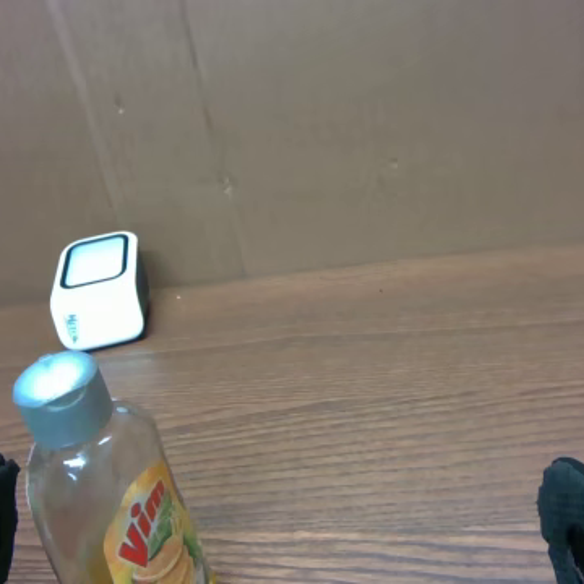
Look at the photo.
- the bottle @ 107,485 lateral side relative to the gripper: left
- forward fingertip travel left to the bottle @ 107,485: 78 mm
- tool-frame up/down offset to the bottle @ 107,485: 80 mm down
